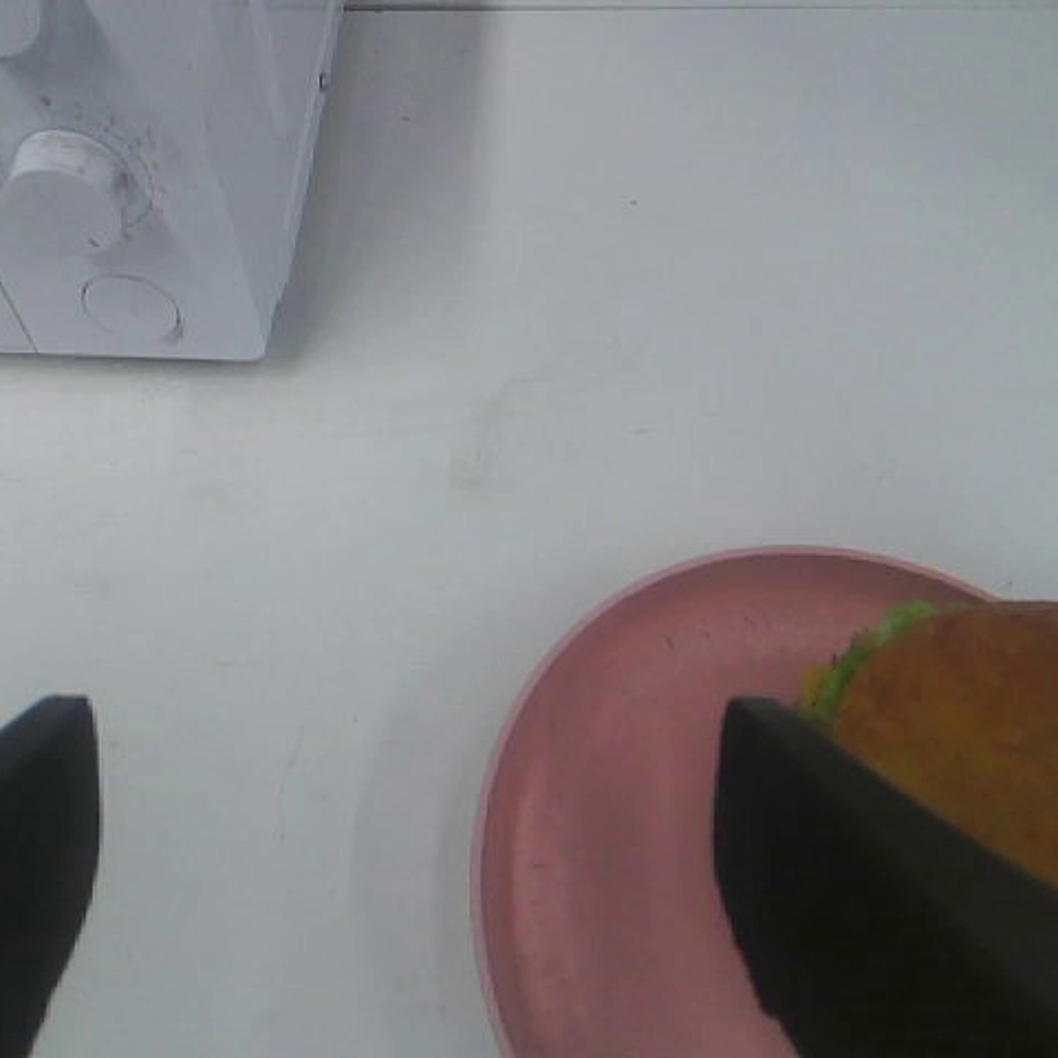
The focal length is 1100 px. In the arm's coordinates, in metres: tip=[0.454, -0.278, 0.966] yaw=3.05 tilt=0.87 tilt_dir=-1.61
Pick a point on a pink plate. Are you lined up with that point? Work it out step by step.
Pink plate: pixel (631, 818)
Where the gripper would land if it went straight down: (438, 977)
Gap right in the image ≈ 0.059 m
Gap up in the image ≈ 0.044 m
Image right, in the arm's axes = (cos(yaw), sin(yaw)) = (cos(3.05), sin(3.05)) = (-0.996, 0.091)
Image up, in the arm's axes = (-sin(yaw), cos(yaw)) = (-0.091, -0.996)
Move = gap right · image right + gap up · image up = 0.059 · (-0.996, 0.091) + 0.044 · (-0.091, -0.996) = (-0.063, -0.038) m
Goal = tip + move = (0.454, -0.278) + (-0.063, -0.038) = (0.391, -0.316) m
Length of the move = √((-0.063)² + (-0.038)²) = 0.074 m
Lined up (within 0.02 m)? 0.074 ≥ 0.02, so no
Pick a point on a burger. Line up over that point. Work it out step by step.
Burger: pixel (995, 730)
Where the gripper would land if it went straight down: (438, 977)
Gap right in the image ≈ 0.129 m
Gap up in the image ≈ 0.043 m
Image right, in the arm's axes = (cos(yaw), sin(yaw)) = (cos(3.05), sin(3.05)) = (-0.996, 0.091)
Image up, in the arm's axes = (-sin(yaw), cos(yaw)) = (-0.091, -0.996)
Move = gap right · image right + gap up · image up = 0.129 · (-0.996, 0.091) + 0.043 · (-0.091, -0.996) = (-0.132, -0.031) m
Goal = tip + move = (0.454, -0.278) + (-0.132, -0.031) = (0.322, -0.309) m
Length of the move = √((-0.132)² + (-0.031)²) = 0.136 m
Lined up before the move (within 0.02 m)? 0.136 ≥ 0.02, so no
